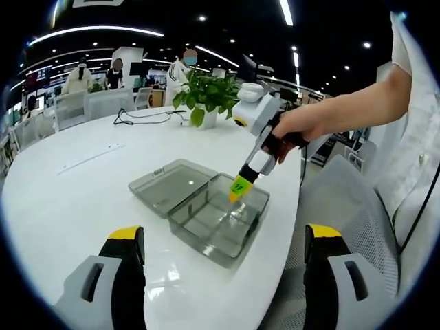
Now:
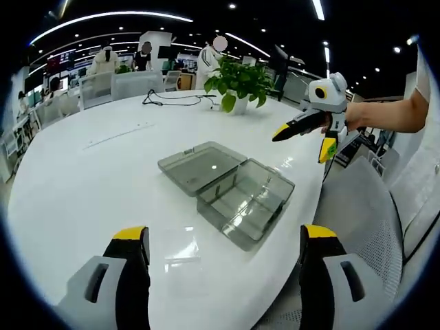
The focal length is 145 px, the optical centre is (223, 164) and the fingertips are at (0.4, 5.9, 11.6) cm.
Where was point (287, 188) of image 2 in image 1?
[262, 199]
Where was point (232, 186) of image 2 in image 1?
[205, 203]
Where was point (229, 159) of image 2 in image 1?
[200, 176]
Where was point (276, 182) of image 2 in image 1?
[249, 194]
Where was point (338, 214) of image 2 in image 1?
[320, 216]
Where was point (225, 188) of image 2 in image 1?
[197, 205]
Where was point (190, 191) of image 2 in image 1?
[162, 213]
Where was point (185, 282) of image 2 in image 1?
[170, 304]
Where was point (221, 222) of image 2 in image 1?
[196, 242]
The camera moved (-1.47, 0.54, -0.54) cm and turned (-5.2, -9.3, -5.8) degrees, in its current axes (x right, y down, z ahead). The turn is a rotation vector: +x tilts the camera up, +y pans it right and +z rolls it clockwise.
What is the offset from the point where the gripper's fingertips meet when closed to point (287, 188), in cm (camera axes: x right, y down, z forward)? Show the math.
In image 1: (262, 199)
Lens distortion: small
Corrected for the turn = (262, 199) rotated by (5.2, 9.3, 5.8) degrees = (284, 192)
Disparity in y = 192 − 188 = 4 px, too small to triangulate
Depth ≈ 26.7 cm
Right of the camera ≈ 12.9 cm
Down from the camera ≈ 4.9 cm
From the fingertips = (right, down, depth) − fingertips = (12.9, 4.9, 26.7) − (0.4, 5.9, 11.6) = (12.5, -1.0, 15.1) cm
Is that point where the fingertips would close? no
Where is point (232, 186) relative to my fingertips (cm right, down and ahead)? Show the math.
In image 1: (205, 203)
Lens distortion: small
Corrected for the turn = (205, 203) rotated by (5.2, 9.3, 5.8) degrees = (226, 188)
Disparity in x = 226 − 232 = -6 px, too small to triangulate
Depth ≈ 29.2 cm
Right of the camera ≈ 1.8 cm
Down from the camera ≈ 4.6 cm
From the fingertips = (right, down, depth) − fingertips = (1.8, 4.6, 29.2) − (0.4, 5.9, 11.6) = (1.4, -1.3, 17.6) cm
Is that point where the fingertips would close? no
